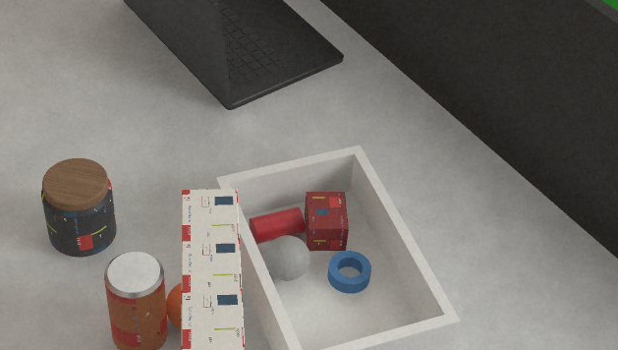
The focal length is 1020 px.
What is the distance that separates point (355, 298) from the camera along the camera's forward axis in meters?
1.27

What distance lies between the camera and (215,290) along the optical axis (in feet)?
3.03

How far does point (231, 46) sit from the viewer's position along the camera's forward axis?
1581 mm

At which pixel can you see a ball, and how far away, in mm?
[287,258], 1245 mm

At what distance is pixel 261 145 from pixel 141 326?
1.281 ft

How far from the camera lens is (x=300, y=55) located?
5.176 feet

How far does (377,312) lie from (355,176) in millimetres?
199

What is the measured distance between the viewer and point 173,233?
133.0 cm

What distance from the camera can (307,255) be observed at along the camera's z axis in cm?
125.9

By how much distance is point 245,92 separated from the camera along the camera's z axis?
1.51 m

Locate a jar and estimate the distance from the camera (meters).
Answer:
(79,207), 1.226 meters

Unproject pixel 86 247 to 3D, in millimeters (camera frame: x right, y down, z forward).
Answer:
(-279, 91, 1275)

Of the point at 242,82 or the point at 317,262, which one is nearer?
the point at 317,262

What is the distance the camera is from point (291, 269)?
1.25 metres

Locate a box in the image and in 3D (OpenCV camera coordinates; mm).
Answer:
(211, 301), at (-87, 113, 914)

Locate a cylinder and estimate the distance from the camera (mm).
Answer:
(277,225), 1306 mm

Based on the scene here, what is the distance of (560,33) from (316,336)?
506mm

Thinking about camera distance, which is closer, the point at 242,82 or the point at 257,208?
the point at 257,208

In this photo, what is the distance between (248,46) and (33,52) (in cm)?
33.0

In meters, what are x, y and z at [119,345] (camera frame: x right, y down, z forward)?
(-0.222, 0.199, 1.189)
